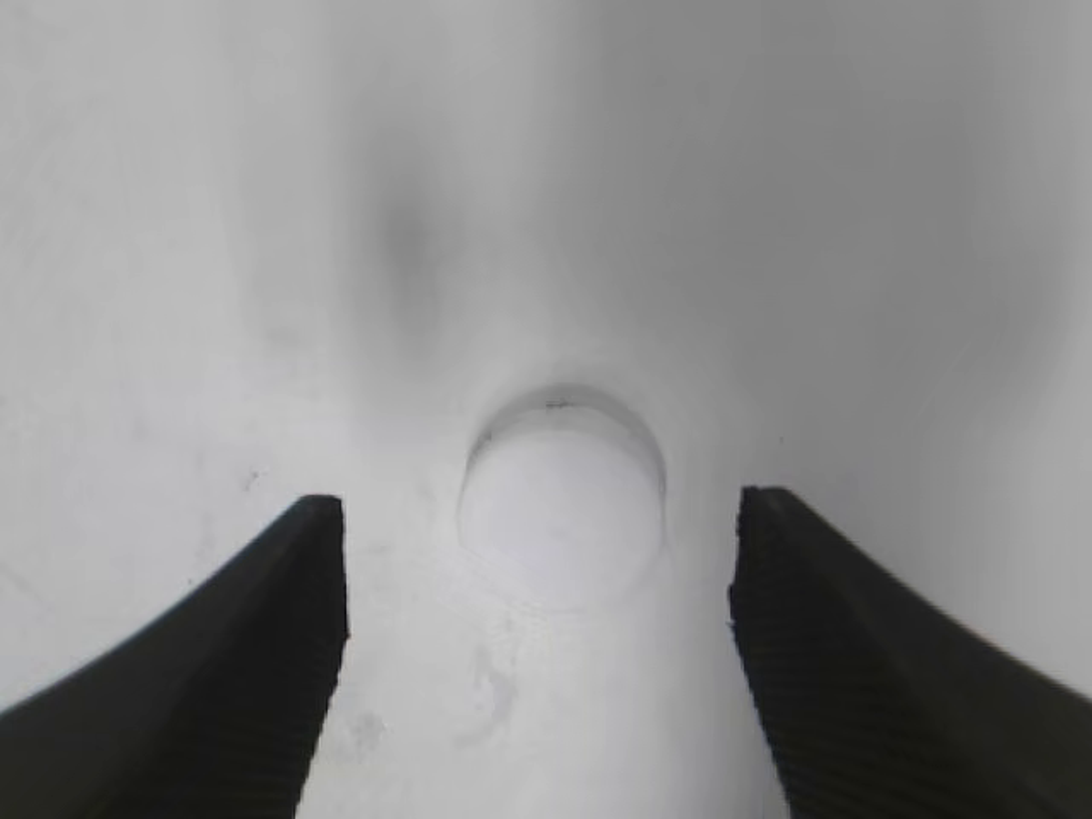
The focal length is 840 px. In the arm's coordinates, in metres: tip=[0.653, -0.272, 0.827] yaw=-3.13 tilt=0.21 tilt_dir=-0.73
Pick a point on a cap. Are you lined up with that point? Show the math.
Cap: pixel (562, 495)
Spot straight below the gripper: (566, 465)
Offset right in the image ≈ 0.000 m
Offset up in the image ≈ -0.007 m
Image right, in the arm's axes = (cos(yaw), sin(yaw)) = (cos(-3.13), sin(-3.13)) = (-1.000, -0.012)
Image up, in the arm's axes = (-sin(yaw), cos(yaw)) = (0.012, -1.000)
Move = offset right × image right + offset up × image up = 0.000 × (-1.000, -0.012) + (-0.007) × (0.012, -1.000) = (0.000, 0.007) m
Goal = tip + move = (0.653, -0.272) + (0.000, 0.007) = (0.653, -0.265) m
Length of the move = √(0.000² + 0.007²) = 0.007 m
Lined up (within 0.02 m)? 0.007 < 0.02, so yes
